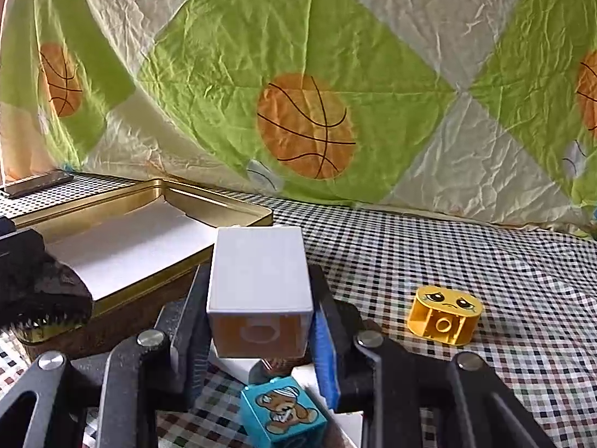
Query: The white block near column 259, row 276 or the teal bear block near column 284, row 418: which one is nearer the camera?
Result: The white block
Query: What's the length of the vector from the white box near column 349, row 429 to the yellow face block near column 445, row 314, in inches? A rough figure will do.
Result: 6 in
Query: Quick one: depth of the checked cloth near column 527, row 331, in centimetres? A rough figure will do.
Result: 21 cm
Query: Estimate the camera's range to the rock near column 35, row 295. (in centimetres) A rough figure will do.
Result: 14 cm
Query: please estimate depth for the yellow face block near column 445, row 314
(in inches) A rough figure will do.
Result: 9 in
